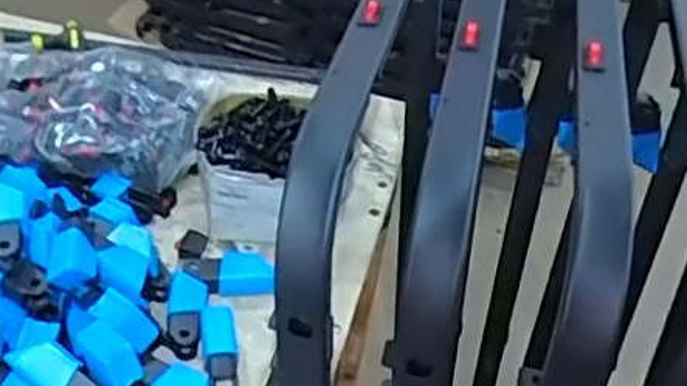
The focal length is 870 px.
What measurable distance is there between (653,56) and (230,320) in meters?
0.45

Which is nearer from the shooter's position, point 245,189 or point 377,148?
point 245,189

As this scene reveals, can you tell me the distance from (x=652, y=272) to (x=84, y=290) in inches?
23.00

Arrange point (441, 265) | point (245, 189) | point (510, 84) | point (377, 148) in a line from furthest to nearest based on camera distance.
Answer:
point (377, 148) → point (510, 84) → point (245, 189) → point (441, 265)

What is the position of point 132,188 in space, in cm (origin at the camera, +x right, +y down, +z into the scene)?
(-22.3, -0.5, 90.8)

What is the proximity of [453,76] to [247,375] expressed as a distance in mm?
338

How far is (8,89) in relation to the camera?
0.98m

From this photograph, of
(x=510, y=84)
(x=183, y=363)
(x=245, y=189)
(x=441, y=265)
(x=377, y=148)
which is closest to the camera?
(x=441, y=265)

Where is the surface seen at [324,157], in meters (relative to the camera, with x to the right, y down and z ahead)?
(-0.011, -0.021, 0.510)

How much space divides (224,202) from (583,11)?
1.365ft

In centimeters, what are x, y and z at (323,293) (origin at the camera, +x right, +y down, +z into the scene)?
(-1.2, 5.8, 49.7)

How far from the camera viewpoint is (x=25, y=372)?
0.65 metres

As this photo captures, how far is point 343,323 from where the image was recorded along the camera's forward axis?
2.664 feet

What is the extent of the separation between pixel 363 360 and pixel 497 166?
1.50 meters

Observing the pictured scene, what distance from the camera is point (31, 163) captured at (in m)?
0.91

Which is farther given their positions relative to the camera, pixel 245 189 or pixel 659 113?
pixel 659 113

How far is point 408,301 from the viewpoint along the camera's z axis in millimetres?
510

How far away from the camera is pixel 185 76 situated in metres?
1.13

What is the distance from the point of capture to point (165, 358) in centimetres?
76.0

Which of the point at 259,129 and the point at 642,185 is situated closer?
the point at 259,129

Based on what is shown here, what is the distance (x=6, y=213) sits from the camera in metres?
0.73

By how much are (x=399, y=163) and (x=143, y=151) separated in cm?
31.3

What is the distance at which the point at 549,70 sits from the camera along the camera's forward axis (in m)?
0.98
